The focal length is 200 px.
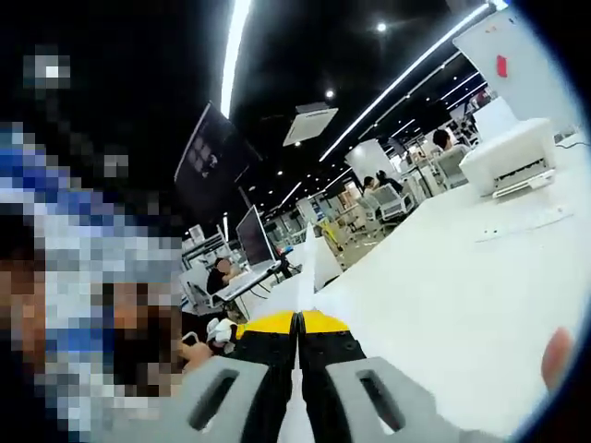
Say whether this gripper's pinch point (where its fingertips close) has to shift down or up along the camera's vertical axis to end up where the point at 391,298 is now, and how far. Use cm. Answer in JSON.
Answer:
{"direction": "down", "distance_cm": 10.0}

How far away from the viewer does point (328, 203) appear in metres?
4.982

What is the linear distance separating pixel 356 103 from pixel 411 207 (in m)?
2.586

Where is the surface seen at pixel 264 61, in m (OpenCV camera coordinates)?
(-0.393, -2.003, 1.738)

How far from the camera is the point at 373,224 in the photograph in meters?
3.944

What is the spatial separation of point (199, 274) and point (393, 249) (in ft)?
14.574

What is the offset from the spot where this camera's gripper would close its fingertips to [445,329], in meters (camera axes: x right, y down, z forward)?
(0.196, 0.092, 0.053)

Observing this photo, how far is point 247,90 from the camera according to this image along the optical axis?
2.106 m

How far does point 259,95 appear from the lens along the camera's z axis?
2.315 meters

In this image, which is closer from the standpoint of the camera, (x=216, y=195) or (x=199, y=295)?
(x=216, y=195)

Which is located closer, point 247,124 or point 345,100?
point 247,124

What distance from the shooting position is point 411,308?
28.0 cm

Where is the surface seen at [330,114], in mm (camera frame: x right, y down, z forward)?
(616, -2012, 3134)

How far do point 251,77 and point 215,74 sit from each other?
1.636 ft

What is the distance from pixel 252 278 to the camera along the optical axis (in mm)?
731

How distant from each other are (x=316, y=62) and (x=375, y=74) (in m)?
1.490

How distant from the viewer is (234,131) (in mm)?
663

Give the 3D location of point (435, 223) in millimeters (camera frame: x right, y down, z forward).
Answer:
(487, -2, 556)

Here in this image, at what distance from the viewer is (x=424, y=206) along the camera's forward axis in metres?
0.837

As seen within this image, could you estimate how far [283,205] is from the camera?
515.9 centimetres

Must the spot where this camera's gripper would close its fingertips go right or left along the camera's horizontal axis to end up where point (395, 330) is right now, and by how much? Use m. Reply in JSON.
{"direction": "right", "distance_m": 0.150}

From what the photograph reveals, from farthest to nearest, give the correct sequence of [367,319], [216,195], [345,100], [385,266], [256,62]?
[345,100]
[256,62]
[216,195]
[385,266]
[367,319]

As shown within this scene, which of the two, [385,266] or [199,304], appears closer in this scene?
[385,266]

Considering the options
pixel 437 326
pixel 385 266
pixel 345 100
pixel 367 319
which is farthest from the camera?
pixel 345 100

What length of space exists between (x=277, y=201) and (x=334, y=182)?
1.675 m

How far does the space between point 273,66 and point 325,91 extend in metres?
1.276

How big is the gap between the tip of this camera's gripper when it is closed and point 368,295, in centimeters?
35.6
